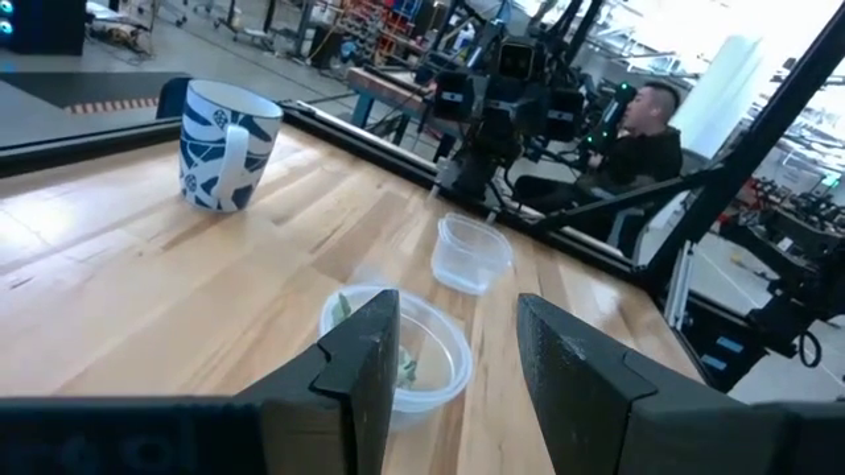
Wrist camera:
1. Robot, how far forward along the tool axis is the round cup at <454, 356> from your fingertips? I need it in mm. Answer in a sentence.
Only counting the approach direction, the round cup at <454, 356> is forward of the fingertip plane by 155 millimeters.
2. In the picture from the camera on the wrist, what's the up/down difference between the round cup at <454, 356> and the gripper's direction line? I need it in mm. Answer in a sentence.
On the wrist cam picture, the round cup at <454, 356> is away from where the fingers aim, vertically, by 121 millimeters down.
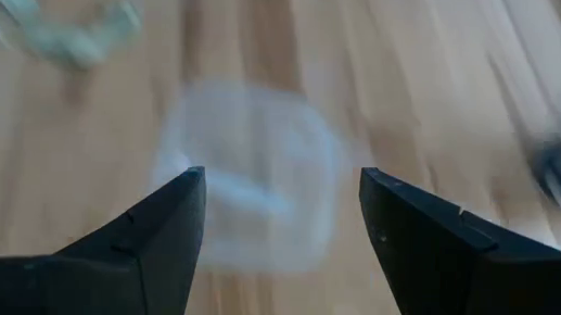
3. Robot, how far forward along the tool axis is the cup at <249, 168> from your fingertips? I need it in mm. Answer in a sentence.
Only counting the approach direction, the cup at <249, 168> is forward of the fingertip plane by 104 millimeters.
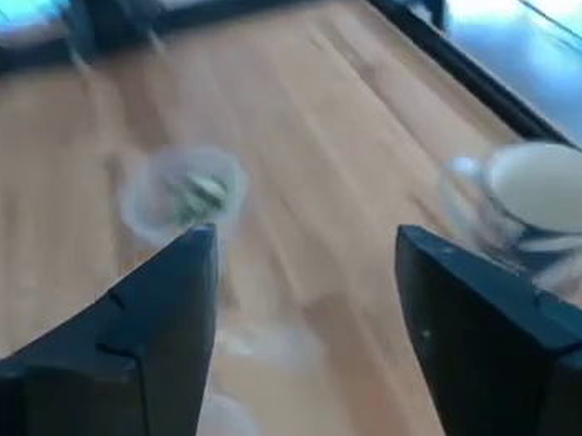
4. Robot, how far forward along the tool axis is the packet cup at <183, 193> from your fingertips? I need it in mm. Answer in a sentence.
Only counting the approach direction, the packet cup at <183, 193> is forward of the fingertip plane by 338 millimeters.
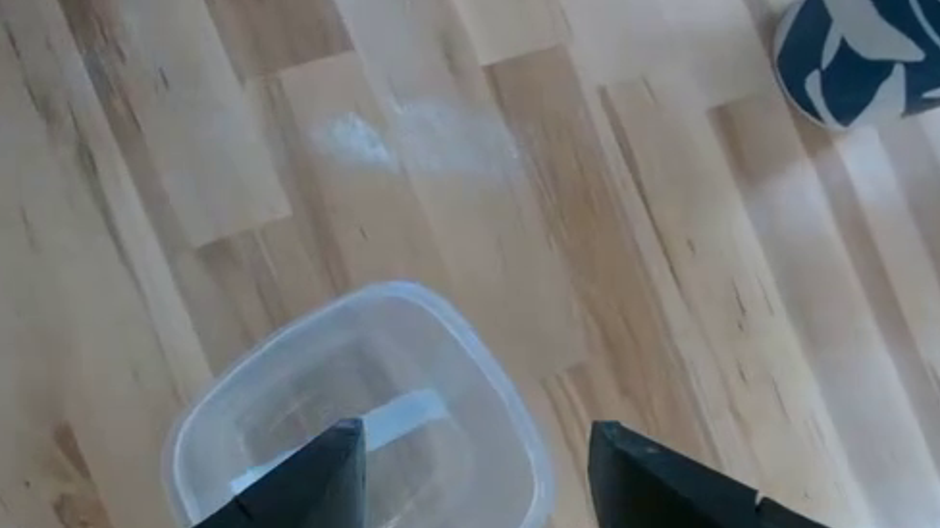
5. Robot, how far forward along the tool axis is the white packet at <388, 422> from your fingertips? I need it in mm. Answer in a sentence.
Only counting the approach direction, the white packet at <388, 422> is forward of the fingertip plane by 94 millimeters.
